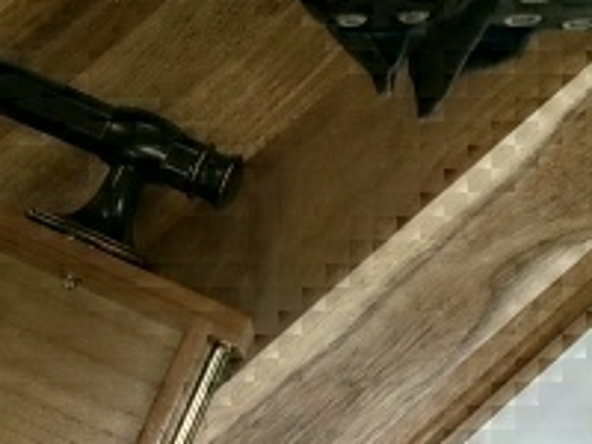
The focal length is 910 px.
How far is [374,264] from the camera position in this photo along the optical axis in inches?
16.91

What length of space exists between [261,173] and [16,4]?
148 millimetres

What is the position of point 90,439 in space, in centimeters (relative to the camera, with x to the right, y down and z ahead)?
(-9.1, 9.6, 39.5)

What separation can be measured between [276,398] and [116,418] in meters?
0.073

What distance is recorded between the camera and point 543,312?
0.430 metres

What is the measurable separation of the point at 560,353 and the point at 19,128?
0.907ft

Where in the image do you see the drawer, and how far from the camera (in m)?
(37, 398), 0.397 m

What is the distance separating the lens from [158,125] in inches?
14.46

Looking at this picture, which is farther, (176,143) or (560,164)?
(560,164)

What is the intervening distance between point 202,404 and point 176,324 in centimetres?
5.0

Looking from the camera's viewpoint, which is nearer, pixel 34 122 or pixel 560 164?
pixel 34 122

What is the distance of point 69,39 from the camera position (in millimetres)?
446

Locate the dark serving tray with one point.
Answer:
[510,279]

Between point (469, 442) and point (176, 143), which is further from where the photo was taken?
point (469, 442)

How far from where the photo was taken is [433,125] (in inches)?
17.40

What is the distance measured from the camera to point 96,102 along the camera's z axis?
0.371m

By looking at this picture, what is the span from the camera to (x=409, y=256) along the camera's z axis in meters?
0.431

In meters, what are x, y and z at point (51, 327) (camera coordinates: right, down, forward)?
(-0.109, 0.047, 0.402)

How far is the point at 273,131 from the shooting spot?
440 millimetres
